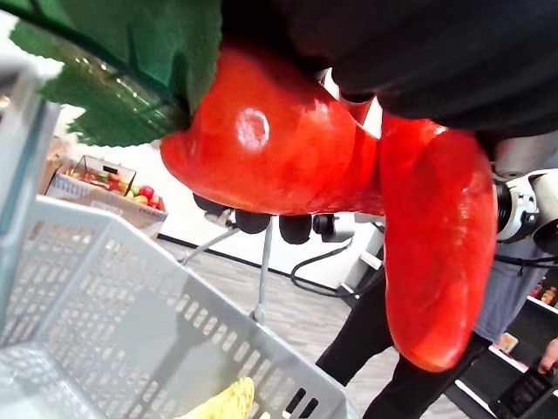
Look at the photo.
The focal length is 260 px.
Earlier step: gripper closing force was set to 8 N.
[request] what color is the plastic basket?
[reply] The basket is light grey.
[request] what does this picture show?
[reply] A close-up of glossy red vegetable-like items above a plastic basket, with a person standing in the background.
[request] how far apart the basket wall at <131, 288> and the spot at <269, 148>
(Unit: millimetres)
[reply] Approximately 301 millimeters.
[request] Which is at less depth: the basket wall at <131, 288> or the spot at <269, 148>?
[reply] The spot at <269, 148>.
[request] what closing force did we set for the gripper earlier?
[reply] It was set to 8 N.
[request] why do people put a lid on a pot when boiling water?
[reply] A lid traps heat and steam, so the water boils faster.
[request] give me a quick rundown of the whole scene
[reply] Shiny red vegetable-like items and a green leaf fill the top of the view, close to the camera. Below them is a slotted plastic basket with something yellow at its edge. Behind are a person in dark trousers, a grey floor, and a crate of colorful produce-like items on the left.
